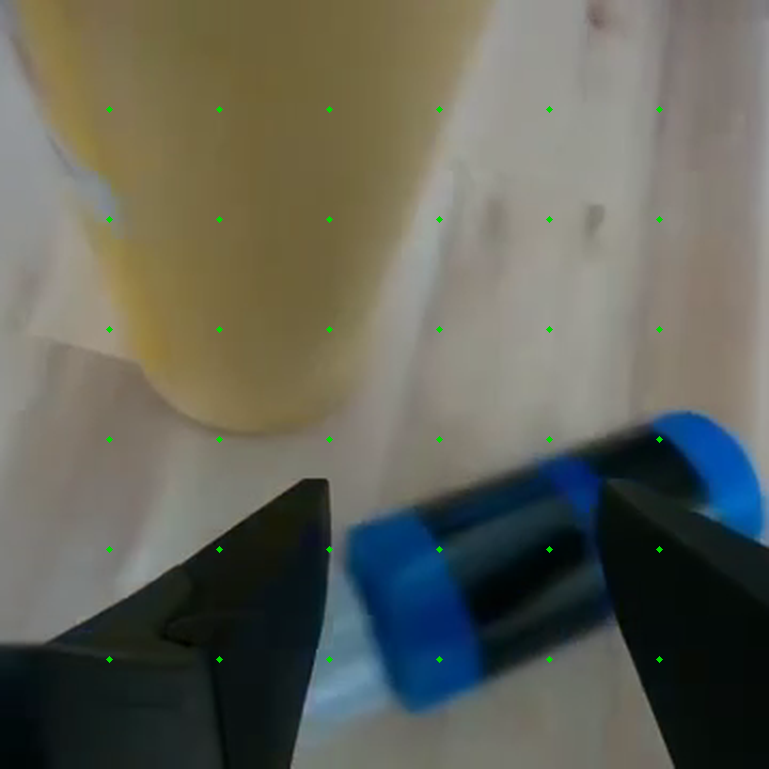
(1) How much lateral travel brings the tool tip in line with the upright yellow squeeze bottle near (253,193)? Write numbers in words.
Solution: left three centimetres
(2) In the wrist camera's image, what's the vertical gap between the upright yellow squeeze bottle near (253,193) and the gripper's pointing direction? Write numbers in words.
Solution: up five centimetres
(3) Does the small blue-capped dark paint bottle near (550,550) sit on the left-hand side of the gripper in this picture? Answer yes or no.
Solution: no
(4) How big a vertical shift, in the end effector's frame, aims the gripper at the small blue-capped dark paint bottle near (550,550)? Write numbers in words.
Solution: down one centimetre
